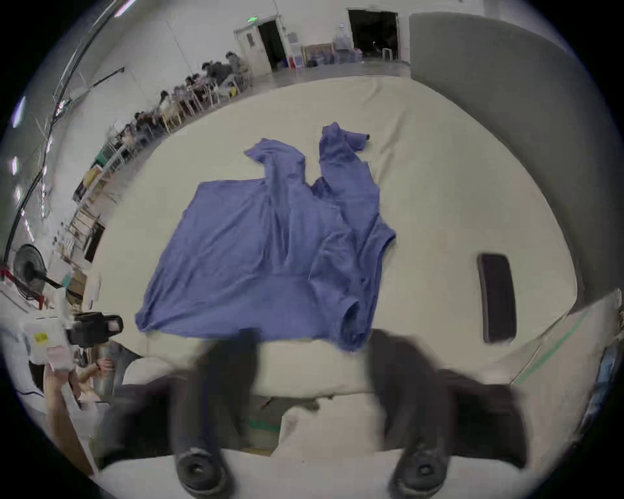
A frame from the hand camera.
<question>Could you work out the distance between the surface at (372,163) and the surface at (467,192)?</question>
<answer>22.2 centimetres</answer>
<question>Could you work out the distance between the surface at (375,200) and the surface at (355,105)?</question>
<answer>50.4 centimetres</answer>
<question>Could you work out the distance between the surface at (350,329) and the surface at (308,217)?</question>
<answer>18.8 centimetres</answer>
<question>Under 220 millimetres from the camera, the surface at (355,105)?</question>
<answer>no</answer>
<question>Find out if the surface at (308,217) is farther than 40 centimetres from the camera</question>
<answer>no</answer>
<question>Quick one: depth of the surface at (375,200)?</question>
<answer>30.8 centimetres</answer>
